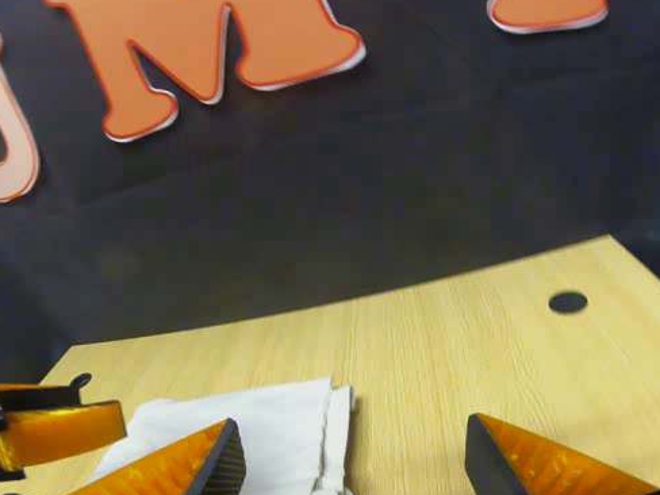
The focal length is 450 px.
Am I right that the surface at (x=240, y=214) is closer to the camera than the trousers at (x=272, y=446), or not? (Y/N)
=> N
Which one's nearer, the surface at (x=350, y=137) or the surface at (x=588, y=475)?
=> the surface at (x=588, y=475)
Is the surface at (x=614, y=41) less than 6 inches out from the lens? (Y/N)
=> N
